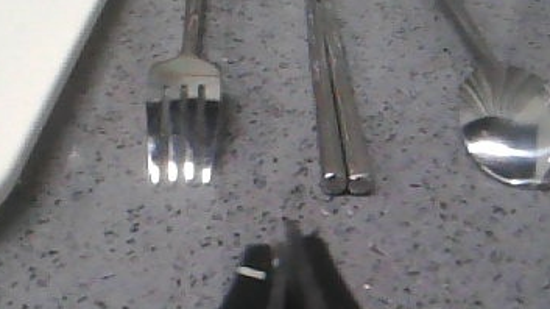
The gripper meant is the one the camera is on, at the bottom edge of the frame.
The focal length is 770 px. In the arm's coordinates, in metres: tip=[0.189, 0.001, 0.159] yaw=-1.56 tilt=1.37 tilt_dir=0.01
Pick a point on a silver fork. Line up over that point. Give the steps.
Silver fork: pixel (187, 69)
Spot straight below the gripper: below the image
Offset right in the image ≈ -0.032 m
Offset up in the image ≈ 0.130 m
Image right, in the arm's axes = (cos(yaw), sin(yaw)) = (cos(-1.56), sin(-1.56)) = (0.011, -1.000)
Image up, in the arm's axes = (-sin(yaw), cos(yaw)) = (1.000, 0.011)
Move = offset right × image right + offset up × image up = -0.032 × (0.011, -1.000) + 0.130 × (1.000, 0.011) = (0.130, 0.033) m
Goal = tip + move = (0.189, 0.001) + (0.130, 0.033) = (0.319, 0.034) m
Length of the move = √(0.130² + 0.033²) = 0.134 m
Lined up already (within 0.02 m)? 0.134 ≥ 0.02, so no
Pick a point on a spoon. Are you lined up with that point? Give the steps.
Spoon: pixel (500, 102)
Spot straight below the gripper: below the image
Offset right in the image ≈ 0.072 m
Offset up in the image ≈ 0.136 m
Image right, in the arm's axes = (cos(yaw), sin(yaw)) = (cos(-1.56), sin(-1.56)) = (0.011, -1.000)
Image up, in the arm's axes = (-sin(yaw), cos(yaw)) = (1.000, 0.011)
Move = offset right × image right + offset up × image up = 0.072 × (0.011, -1.000) + 0.136 × (1.000, 0.011) = (0.137, -0.071) m
Goal = tip + move = (0.189, 0.001) + (0.137, -0.071) = (0.326, -0.070) m
Length of the move = √(0.137² + (-0.071)²) = 0.154 m
Lined up (within 0.02 m)? 0.154 ≥ 0.02, so no
